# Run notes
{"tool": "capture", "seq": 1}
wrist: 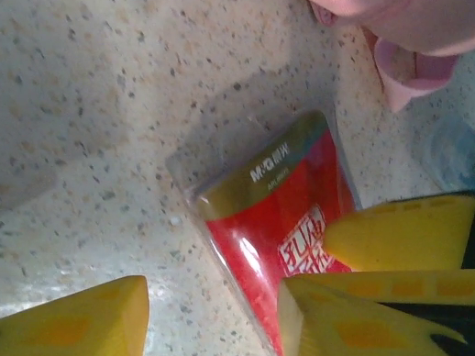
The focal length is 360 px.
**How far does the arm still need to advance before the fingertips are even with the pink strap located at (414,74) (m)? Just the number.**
0.157

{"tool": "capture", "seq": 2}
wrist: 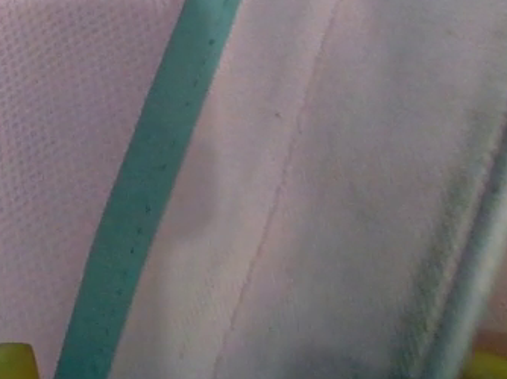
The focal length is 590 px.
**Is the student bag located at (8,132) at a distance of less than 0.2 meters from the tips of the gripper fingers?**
yes

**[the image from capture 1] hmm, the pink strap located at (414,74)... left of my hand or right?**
right

